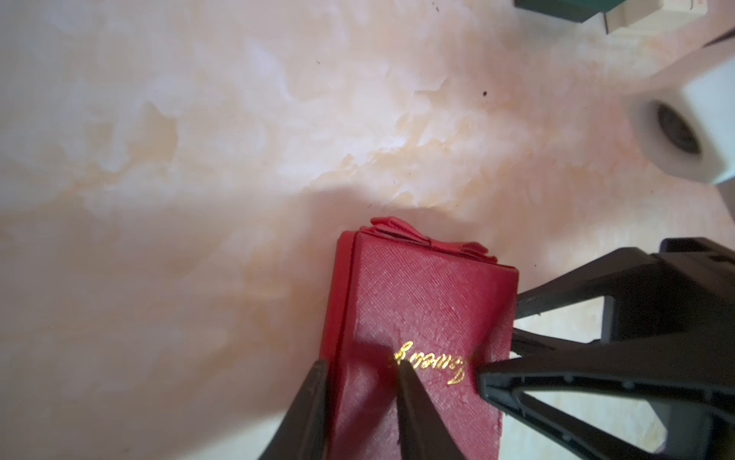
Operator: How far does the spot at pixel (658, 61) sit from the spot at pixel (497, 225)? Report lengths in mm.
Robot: 283
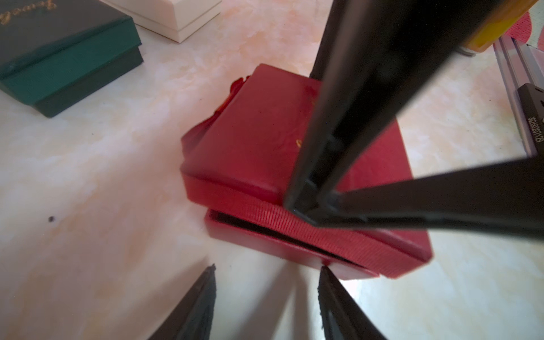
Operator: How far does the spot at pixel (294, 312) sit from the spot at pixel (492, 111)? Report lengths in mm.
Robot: 317
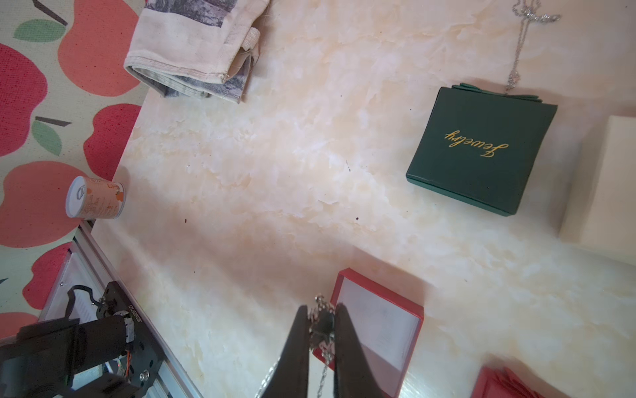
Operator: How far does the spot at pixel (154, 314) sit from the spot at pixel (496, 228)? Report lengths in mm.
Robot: 490
